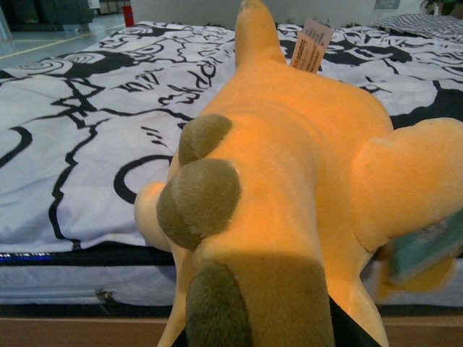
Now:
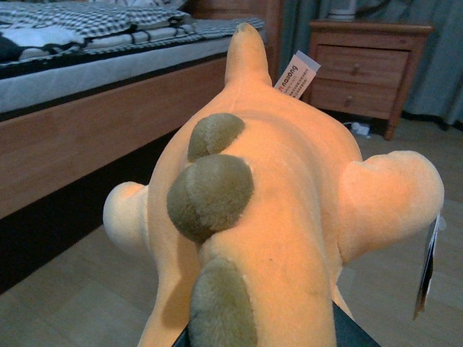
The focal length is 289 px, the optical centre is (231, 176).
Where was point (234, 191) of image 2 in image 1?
moved
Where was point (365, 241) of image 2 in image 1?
moved
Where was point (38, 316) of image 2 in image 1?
out of view
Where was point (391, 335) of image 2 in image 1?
out of view
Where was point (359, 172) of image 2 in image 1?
moved
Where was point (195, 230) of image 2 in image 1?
on the gripper
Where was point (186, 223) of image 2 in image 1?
on the gripper
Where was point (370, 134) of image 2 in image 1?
hidden
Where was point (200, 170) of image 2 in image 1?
moved
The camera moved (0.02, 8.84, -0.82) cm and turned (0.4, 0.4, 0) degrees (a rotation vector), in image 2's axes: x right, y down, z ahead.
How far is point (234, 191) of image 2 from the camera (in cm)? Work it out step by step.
In image 1: it moved, so can't triangulate
Depth by eye ≈ 6.6 cm
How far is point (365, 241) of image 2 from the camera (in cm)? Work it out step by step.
In image 1: it moved, so can't triangulate
Depth by eye ≈ 12.7 cm
